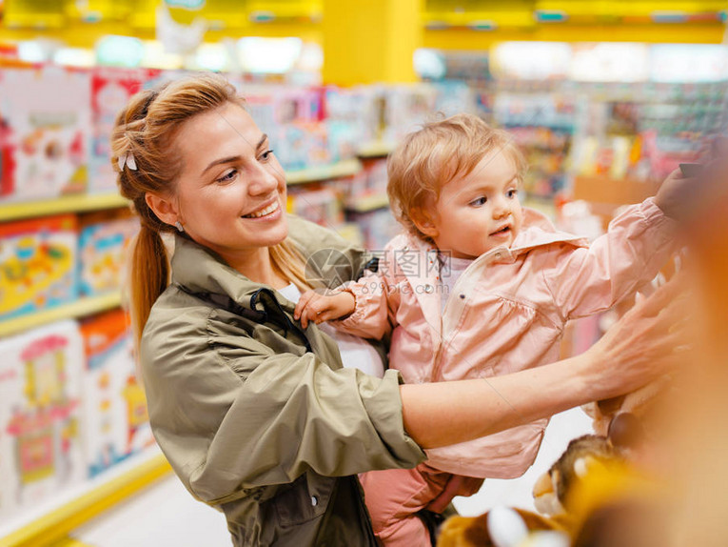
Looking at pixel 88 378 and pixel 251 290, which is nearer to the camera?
pixel 251 290

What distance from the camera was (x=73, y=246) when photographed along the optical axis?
2.32 metres

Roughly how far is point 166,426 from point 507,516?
52cm

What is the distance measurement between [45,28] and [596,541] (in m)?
13.4

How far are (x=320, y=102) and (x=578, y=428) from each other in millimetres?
3063

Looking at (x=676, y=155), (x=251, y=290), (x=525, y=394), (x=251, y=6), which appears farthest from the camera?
(x=251, y=6)

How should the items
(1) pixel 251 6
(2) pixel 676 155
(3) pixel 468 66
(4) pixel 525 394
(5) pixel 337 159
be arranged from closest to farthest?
(2) pixel 676 155
(4) pixel 525 394
(5) pixel 337 159
(3) pixel 468 66
(1) pixel 251 6

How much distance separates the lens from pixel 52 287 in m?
2.29

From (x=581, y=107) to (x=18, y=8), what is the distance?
33.0ft

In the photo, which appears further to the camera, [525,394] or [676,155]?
[525,394]

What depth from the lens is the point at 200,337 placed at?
2.89 feet

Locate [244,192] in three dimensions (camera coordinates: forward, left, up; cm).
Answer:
(92, 17, 11)

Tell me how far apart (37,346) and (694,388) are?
7.26 feet

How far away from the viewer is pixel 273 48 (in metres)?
11.5

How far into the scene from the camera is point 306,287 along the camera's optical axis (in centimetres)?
110

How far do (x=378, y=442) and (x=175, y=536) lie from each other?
3.67 ft

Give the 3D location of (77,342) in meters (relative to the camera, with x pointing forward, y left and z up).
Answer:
(2.35, 1.01, -0.24)

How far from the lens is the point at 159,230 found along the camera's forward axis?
3.50 ft

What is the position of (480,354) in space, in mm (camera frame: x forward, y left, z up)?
(778, -138, -97)

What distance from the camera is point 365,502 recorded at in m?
0.98

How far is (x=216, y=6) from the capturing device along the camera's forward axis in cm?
928

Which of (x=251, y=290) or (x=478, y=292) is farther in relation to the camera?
(x=251, y=290)

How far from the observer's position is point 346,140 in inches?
140
